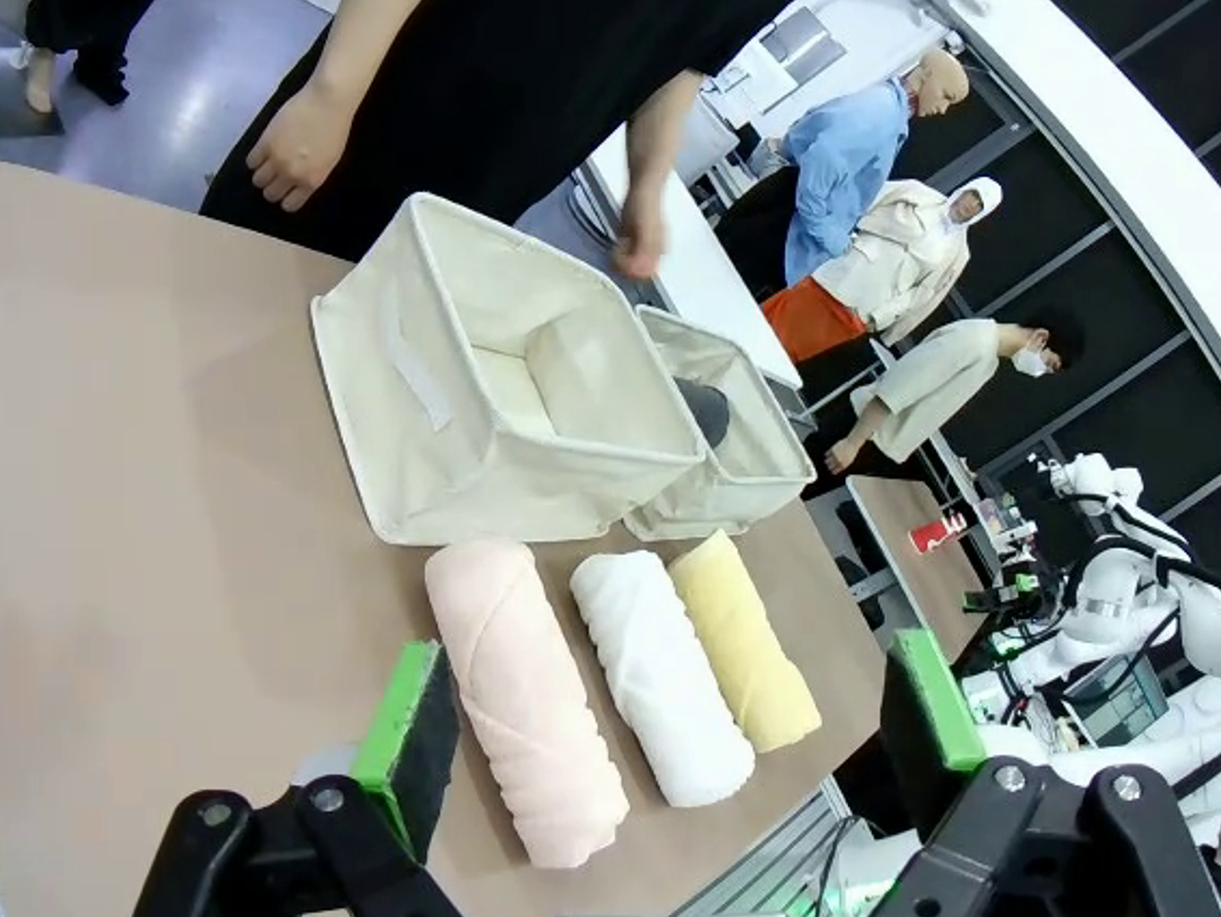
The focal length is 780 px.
Question: dist the pale pink towel located at (514,665) to the pale yellow towel located at (769,695)?
Answer: About 31.9 cm apart.

Question: Figure out the length of the white towel located at (667,695).
Answer: My estimate is 21.3 cm.

Question: Grasp planning: width of the pale pink towel located at (514,665)?
Answer: Maybe 7.4 cm.

